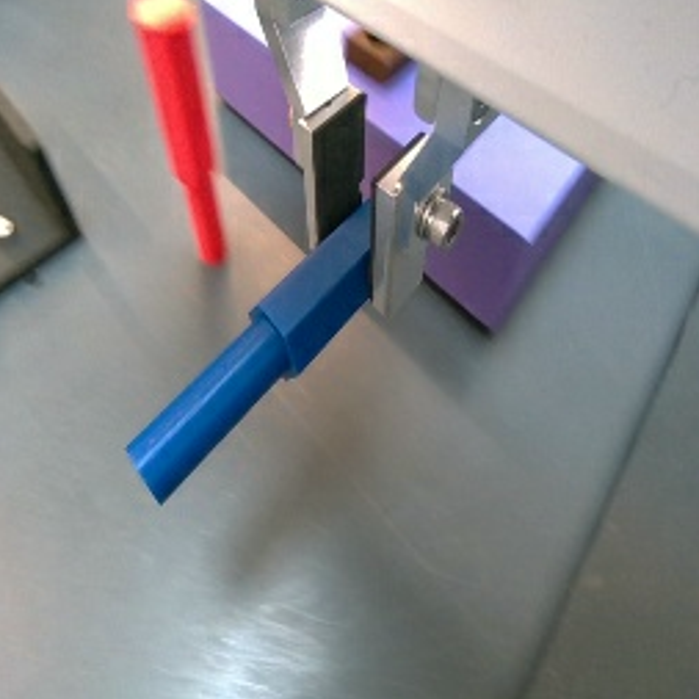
Q1. Is the surface at (40, 625) at a shallower depth than the surface at (258, 219)?
A1. Yes.

Q2. Where along the depth axis is the surface at (172, 664), counting from the camera, in cm?
A2. ~15.6 cm.

Q3. Tell me how far into the scene the surface at (321, 429) sits, measured from the camera. Measure in cm.
A3. ~20.0 cm.

Q4. Which of the two, the surface at (208, 379) or the surface at (435, 653), is further from the camera?
A4. The surface at (435, 653).

Q5. Is the surface at (407, 562) nearer than 11 cm to the camera or not?
A5. No.

